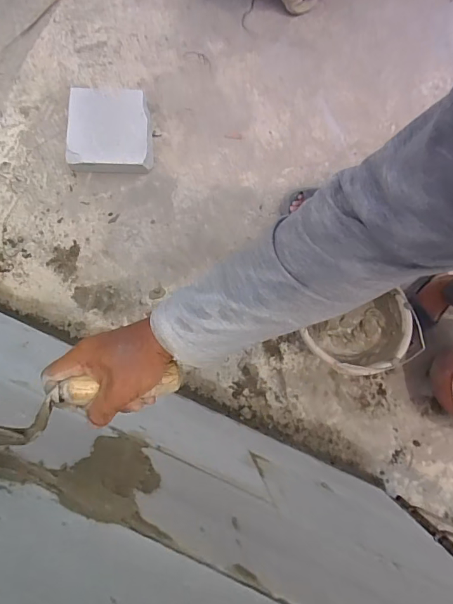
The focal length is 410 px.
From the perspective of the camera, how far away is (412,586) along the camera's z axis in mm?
601

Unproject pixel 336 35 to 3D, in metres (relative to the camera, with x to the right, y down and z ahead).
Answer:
(0.317, -0.777, 1.075)

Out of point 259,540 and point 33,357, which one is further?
point 33,357

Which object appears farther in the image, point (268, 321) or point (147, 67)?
point (147, 67)

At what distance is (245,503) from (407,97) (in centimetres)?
111.2

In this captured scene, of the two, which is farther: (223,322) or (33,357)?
(33,357)

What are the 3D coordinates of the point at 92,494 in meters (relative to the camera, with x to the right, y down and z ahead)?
(-0.128, 0.170, 0.411)

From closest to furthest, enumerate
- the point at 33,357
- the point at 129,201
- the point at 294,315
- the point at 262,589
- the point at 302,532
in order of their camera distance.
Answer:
the point at 294,315 < the point at 262,589 < the point at 302,532 < the point at 33,357 < the point at 129,201

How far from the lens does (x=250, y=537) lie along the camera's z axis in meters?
0.494

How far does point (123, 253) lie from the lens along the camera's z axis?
102.6 centimetres

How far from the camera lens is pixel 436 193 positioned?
22.8cm

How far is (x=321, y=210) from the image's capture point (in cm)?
30.5

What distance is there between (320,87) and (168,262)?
651 mm

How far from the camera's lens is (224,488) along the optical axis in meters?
0.593

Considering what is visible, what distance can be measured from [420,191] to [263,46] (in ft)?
3.492

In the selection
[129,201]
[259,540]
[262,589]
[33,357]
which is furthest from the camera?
[129,201]

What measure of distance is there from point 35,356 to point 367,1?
128.6 centimetres

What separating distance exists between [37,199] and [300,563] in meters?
0.935

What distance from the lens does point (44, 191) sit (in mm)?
1008

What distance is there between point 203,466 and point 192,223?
59.9 cm

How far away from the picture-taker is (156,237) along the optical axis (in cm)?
103.7

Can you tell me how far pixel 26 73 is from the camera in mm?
1014

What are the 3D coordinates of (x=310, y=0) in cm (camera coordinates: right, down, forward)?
(23.7, -85.1, 102.3)
